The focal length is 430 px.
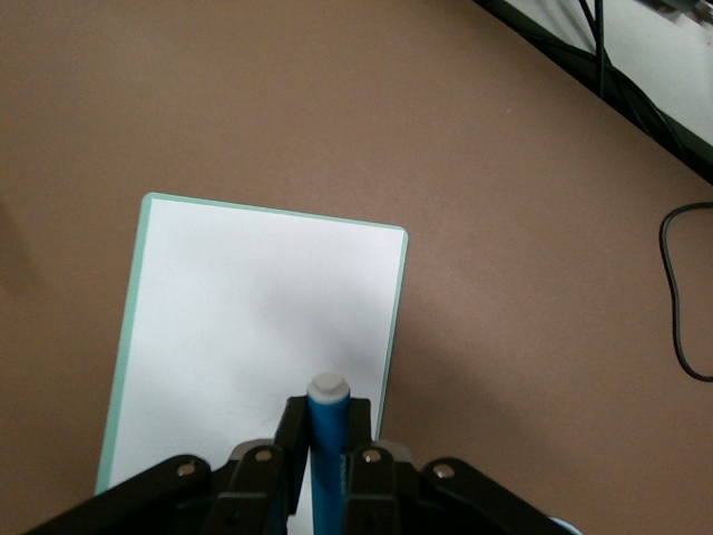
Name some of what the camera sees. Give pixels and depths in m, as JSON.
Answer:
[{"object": "blue marker", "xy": [329, 445], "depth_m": 0.154}]

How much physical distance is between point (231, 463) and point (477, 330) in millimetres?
248

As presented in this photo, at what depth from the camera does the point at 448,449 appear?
33.3 centimetres

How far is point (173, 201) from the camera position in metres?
0.36

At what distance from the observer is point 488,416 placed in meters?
0.33

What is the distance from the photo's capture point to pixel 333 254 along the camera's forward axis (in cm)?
34.4

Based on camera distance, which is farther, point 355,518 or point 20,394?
point 20,394

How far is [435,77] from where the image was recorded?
13.60 inches

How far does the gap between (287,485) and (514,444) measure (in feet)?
0.85

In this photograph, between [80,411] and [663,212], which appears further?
[80,411]

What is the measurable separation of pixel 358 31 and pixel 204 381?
31.2cm

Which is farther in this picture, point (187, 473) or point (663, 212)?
point (663, 212)

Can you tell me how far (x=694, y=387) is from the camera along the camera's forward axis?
32.1cm

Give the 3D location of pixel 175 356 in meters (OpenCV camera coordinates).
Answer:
(-0.150, 0.071, 0.350)

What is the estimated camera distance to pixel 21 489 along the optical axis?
357 millimetres

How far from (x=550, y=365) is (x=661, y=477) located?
0.12 meters

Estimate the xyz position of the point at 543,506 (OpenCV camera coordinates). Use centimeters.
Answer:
(14.0, 18.1, 32.6)

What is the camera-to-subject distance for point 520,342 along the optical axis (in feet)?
1.09
